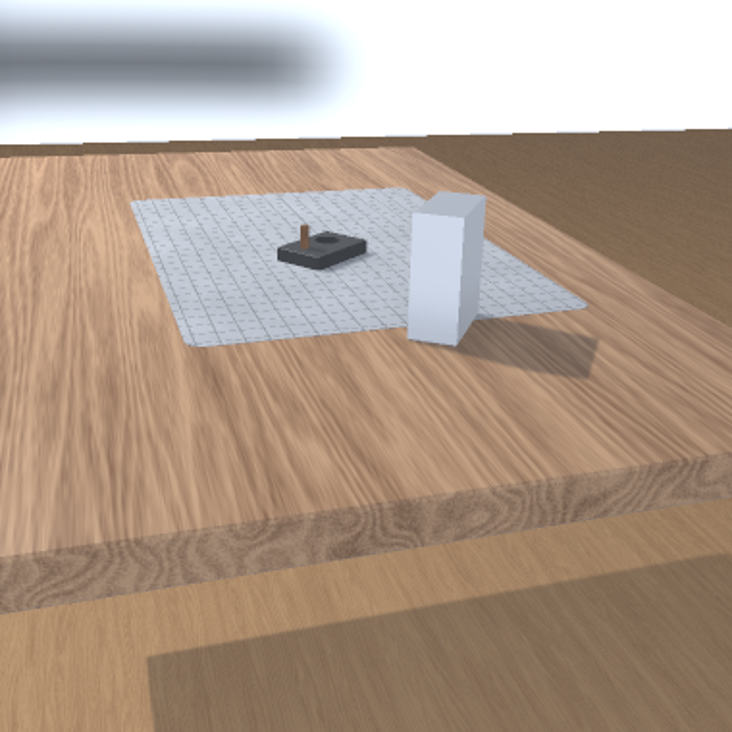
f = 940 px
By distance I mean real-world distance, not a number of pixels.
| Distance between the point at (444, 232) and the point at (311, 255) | 7.9 inches |
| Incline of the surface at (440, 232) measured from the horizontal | 90° |
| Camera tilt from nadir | 66° |
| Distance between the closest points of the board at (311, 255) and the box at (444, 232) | 4.9 inches |
